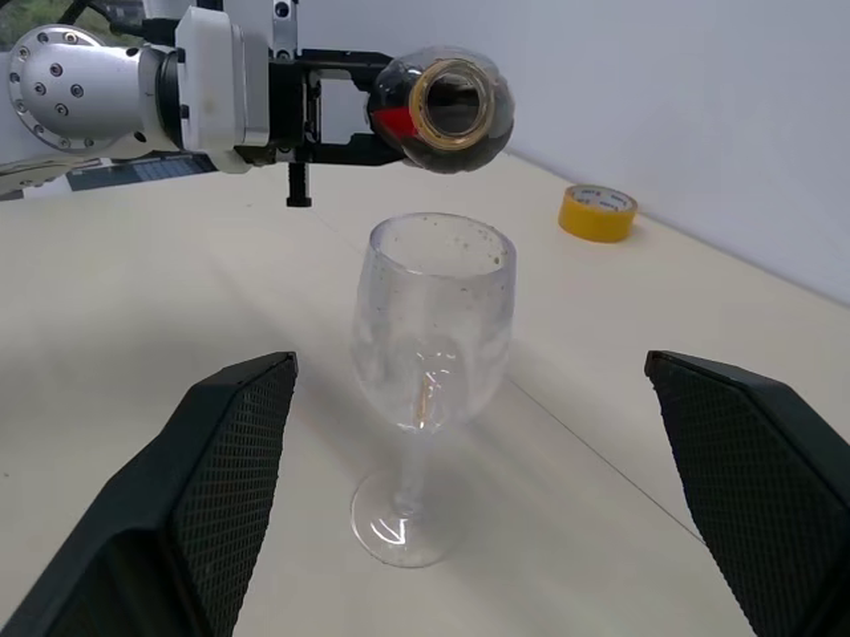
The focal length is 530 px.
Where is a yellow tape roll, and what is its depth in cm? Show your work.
Position in the image: (598, 212)
Opposite edges: (563, 204), (631, 223)
Apparent size = √((631 - 563)² + (223 - 204)²) = 71 px
Actual size ≈ 8.0 cm
Distance = focal length × actual size / apparent size = 530 × 8.0 / 71 = 59.7 cm
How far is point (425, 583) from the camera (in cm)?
27.3
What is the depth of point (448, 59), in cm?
20.3
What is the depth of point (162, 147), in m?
0.26
